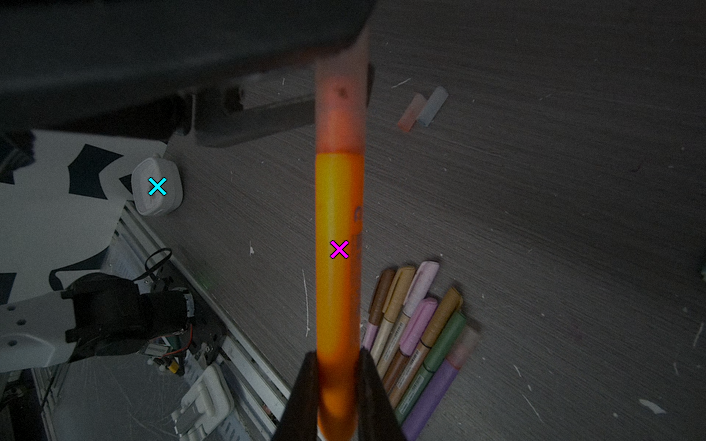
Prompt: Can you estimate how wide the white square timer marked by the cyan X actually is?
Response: 99mm

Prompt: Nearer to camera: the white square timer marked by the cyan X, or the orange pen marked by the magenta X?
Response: the orange pen

